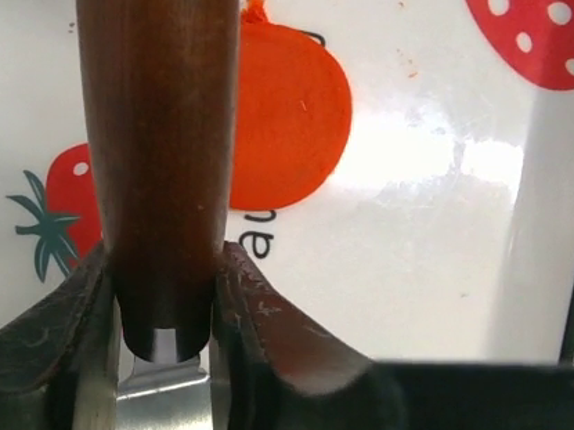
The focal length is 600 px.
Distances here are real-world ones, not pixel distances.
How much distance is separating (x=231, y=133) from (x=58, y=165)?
0.358ft

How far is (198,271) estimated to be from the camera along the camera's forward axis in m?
0.112

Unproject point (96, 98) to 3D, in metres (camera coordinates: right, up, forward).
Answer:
(-0.030, 0.019, 0.091)

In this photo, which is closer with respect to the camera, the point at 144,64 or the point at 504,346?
the point at 144,64

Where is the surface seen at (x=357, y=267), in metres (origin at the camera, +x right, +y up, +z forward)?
(0.022, -0.017, 0.205)

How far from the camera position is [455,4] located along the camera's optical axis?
0.674ft

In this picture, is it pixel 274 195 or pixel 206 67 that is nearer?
pixel 206 67

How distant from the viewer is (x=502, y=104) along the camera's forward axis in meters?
0.210

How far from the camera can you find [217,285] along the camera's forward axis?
0.116 metres

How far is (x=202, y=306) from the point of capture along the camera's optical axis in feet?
0.393

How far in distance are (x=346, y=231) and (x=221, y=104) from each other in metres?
0.115

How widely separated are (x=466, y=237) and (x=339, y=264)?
0.043 metres

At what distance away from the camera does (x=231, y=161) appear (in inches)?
4.20

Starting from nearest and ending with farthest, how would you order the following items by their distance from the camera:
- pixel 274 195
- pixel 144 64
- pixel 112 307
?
1. pixel 144 64
2. pixel 112 307
3. pixel 274 195

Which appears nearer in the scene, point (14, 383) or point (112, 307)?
point (14, 383)

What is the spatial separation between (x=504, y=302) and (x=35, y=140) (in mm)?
165

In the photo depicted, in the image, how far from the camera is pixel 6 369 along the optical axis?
0.065 m

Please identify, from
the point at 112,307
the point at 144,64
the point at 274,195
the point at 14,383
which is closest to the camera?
the point at 14,383

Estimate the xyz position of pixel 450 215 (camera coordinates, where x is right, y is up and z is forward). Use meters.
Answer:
(0.053, 0.000, 0.209)

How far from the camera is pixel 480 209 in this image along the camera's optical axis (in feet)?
0.690

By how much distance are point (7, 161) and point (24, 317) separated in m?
0.117

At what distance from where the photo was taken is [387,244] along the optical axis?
20.6 centimetres

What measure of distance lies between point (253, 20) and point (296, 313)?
0.126m
